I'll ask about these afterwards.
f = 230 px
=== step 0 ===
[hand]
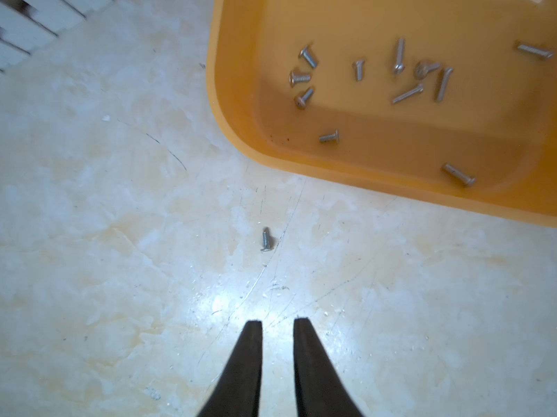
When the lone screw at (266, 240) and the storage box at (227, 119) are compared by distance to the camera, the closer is the storage box.
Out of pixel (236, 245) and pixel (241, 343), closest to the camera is pixel (241, 343).
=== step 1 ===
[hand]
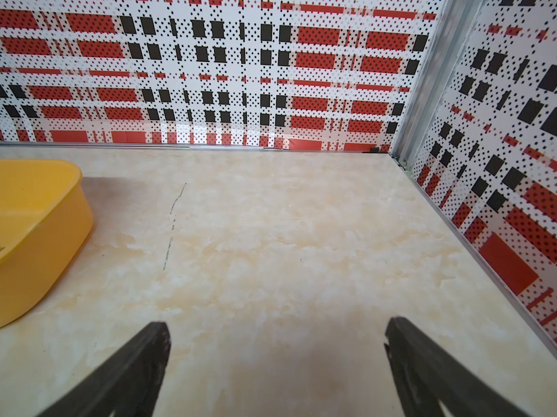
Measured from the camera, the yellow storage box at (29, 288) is 7 in away.
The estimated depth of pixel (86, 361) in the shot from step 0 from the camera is 9 in.
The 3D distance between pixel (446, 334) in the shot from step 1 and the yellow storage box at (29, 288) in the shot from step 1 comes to 14 in.
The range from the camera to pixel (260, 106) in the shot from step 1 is 18 in.
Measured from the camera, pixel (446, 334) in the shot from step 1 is 8 in away.
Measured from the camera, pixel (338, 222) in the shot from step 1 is 12 in away.
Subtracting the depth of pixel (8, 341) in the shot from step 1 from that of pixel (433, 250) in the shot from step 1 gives 4 in.
